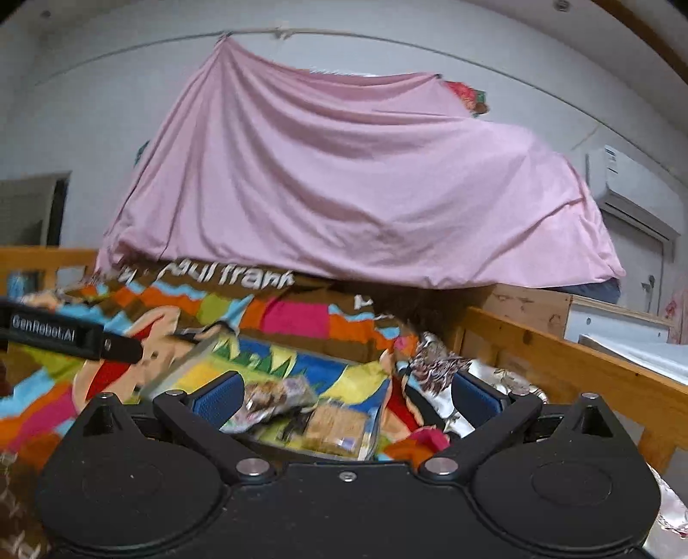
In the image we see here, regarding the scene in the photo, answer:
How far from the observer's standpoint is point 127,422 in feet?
0.20

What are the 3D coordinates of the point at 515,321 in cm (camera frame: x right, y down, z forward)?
(33.3, 5.0, 57.6)

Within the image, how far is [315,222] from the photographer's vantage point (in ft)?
2.73

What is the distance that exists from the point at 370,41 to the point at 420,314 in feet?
3.93

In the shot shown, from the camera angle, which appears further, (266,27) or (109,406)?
(266,27)

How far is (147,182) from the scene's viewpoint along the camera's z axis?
2.962ft

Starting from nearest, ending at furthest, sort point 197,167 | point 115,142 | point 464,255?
point 464,255
point 197,167
point 115,142

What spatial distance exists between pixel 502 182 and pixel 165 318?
0.85 metres

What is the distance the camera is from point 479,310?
0.71 metres

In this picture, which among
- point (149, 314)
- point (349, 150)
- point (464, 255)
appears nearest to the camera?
point (149, 314)

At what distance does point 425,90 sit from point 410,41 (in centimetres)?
32.5

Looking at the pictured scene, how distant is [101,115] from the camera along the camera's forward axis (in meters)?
1.06

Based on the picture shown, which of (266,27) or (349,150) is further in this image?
(266,27)

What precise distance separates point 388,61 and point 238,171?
32.15 inches

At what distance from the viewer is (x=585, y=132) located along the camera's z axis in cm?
113.5

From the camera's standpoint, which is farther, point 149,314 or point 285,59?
point 285,59

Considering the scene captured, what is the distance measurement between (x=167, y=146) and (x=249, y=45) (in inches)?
25.04

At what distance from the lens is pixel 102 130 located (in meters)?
1.07

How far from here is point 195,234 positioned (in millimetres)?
909

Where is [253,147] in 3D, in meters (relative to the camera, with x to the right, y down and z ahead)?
(-0.306, -0.483, 0.932)

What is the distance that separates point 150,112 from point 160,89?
0.13 meters

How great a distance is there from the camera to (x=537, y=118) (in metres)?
1.13

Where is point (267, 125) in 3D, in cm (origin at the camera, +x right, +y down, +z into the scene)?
(-26.0, -55.5, 92.1)
